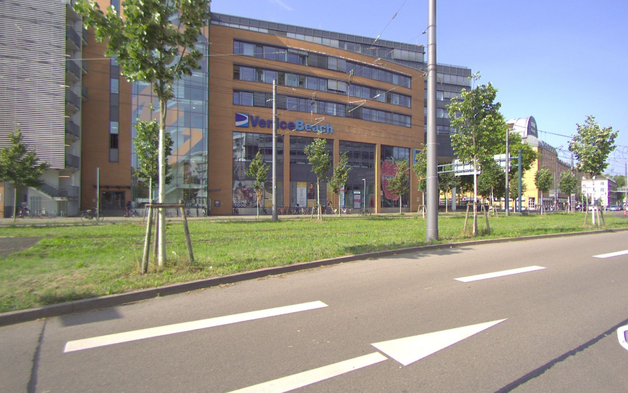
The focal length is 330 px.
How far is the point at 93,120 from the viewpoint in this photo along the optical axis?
3817 cm

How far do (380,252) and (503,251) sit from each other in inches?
137

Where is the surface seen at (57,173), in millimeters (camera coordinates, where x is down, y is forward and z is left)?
(-2335, 34937, 27105)

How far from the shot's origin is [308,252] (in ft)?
24.8

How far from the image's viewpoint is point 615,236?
12.9 meters

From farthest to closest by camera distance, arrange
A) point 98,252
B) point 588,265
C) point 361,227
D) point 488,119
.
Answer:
1. point 361,227
2. point 488,119
3. point 98,252
4. point 588,265

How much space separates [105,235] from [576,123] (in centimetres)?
2519

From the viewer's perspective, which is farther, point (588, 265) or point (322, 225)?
point (322, 225)

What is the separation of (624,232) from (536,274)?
11.8 meters

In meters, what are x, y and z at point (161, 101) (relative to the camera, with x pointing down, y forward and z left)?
(-1.71, 6.21, 2.87)

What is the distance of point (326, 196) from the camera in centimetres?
4795

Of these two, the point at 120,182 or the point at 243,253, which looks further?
the point at 120,182

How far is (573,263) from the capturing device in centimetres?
738

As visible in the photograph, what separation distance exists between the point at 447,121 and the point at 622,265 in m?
8.03

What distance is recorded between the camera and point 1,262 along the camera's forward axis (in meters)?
6.96

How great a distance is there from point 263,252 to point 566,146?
2035 cm

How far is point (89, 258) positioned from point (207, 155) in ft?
118

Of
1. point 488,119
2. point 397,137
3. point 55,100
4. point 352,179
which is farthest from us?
point 397,137

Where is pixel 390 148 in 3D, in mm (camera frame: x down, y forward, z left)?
(-7689, 55661, -12956)

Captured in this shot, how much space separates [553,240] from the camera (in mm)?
11305

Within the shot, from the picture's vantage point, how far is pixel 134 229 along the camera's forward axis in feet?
51.1

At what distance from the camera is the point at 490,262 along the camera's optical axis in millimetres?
7395

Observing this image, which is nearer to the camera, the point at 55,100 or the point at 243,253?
the point at 243,253
